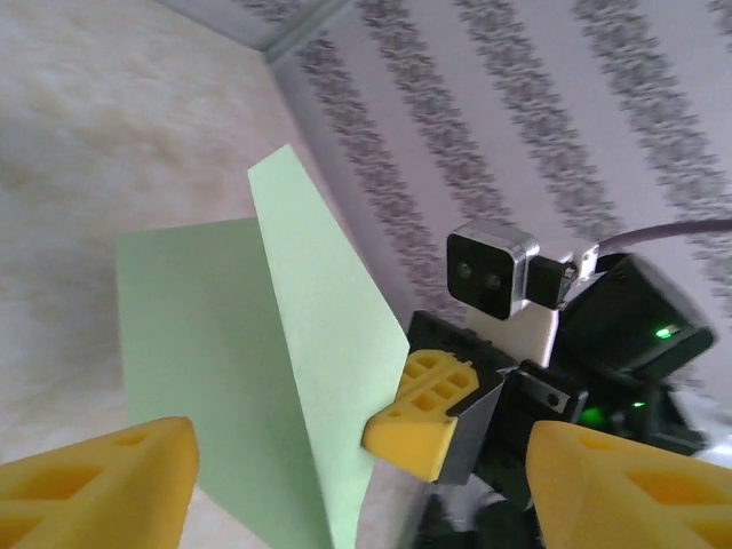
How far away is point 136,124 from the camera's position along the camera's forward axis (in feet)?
1.411

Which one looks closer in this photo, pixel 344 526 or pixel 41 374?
pixel 344 526

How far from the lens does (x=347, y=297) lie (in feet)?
0.569

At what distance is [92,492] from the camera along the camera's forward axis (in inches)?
2.51

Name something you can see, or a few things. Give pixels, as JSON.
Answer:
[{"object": "paper", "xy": [228, 378]}]

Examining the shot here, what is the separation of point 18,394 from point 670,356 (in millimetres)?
379

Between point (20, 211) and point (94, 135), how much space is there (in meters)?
0.112

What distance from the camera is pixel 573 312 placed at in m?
0.277

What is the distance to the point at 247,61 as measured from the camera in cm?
70.6

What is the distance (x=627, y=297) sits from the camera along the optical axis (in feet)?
0.835

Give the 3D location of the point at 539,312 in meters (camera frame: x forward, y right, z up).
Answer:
(0.226, 0.091, -0.017)

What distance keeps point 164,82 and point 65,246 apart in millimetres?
264

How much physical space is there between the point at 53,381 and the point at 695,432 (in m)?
0.423

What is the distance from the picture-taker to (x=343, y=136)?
2.606 feet

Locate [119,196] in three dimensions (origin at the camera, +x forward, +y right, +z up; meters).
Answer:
(0.375, -0.201, 0.069)

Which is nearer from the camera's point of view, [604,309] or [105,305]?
[604,309]

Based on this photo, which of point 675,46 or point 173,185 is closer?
point 173,185

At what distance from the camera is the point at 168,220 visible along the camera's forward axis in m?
0.412
